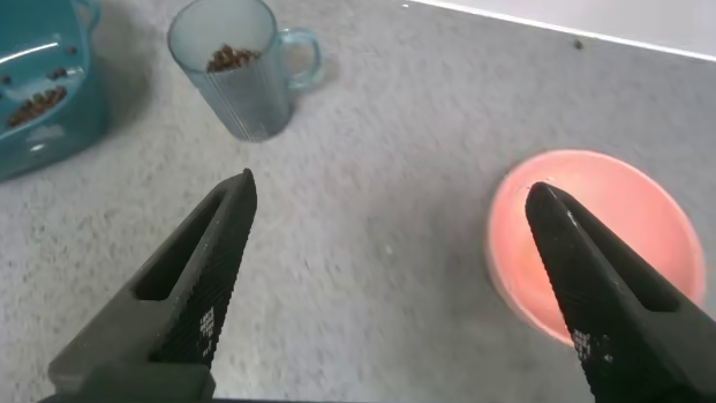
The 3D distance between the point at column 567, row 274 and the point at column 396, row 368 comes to 23.0 cm.
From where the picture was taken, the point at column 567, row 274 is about 9.8 cm away.
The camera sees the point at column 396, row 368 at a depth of 29.6 cm.
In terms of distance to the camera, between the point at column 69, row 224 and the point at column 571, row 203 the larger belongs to the point at column 69, row 224.
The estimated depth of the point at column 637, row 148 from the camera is 37.6 cm.
